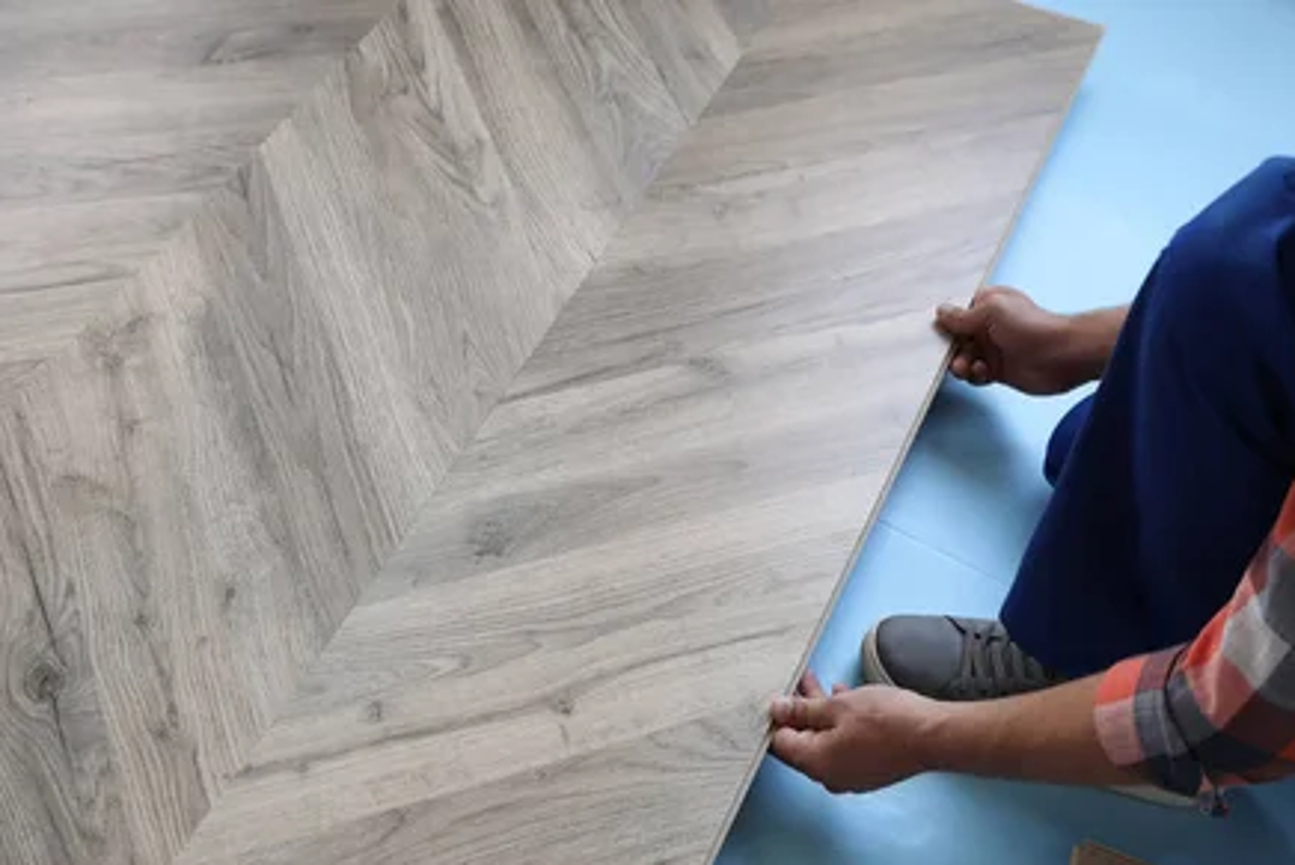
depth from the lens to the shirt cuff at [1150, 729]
Approximately 1707 millimeters

